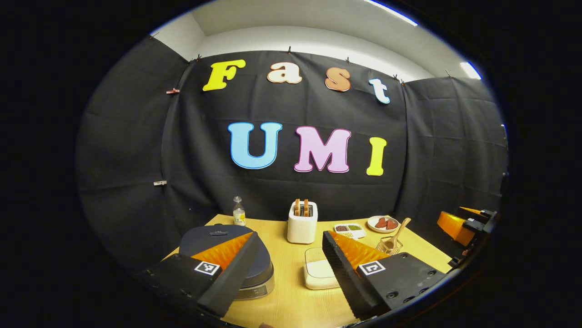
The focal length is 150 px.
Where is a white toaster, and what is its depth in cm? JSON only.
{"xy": [302, 223], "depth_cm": 56.4}
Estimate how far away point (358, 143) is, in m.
0.859
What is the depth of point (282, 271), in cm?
39.3
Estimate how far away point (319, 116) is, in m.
0.838
